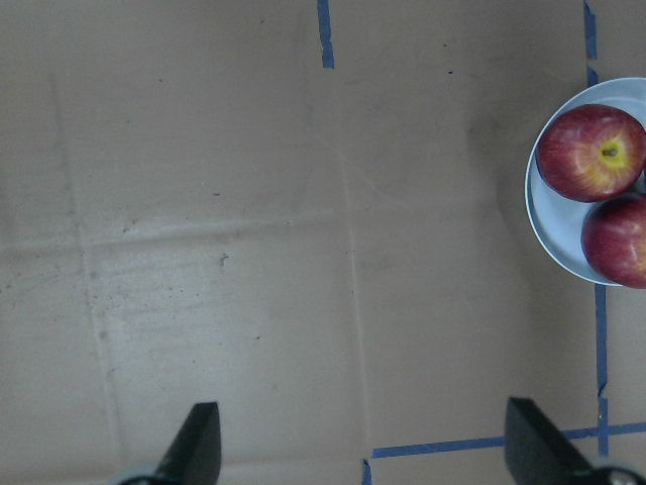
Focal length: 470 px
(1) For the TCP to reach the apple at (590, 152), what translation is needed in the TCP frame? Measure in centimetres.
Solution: The move is 19.1 cm to the right, 10.9 cm up and 20.7 cm forward.
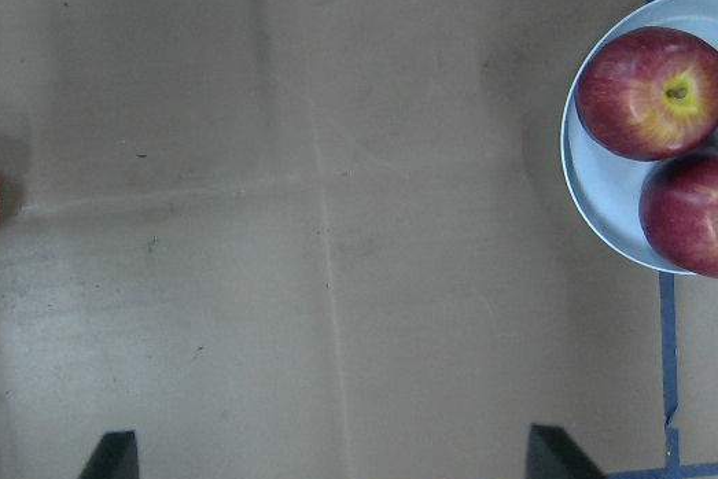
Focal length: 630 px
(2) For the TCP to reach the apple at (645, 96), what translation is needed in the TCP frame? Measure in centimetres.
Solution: The move is 19.2 cm to the right, 10.6 cm up and 20.5 cm forward.
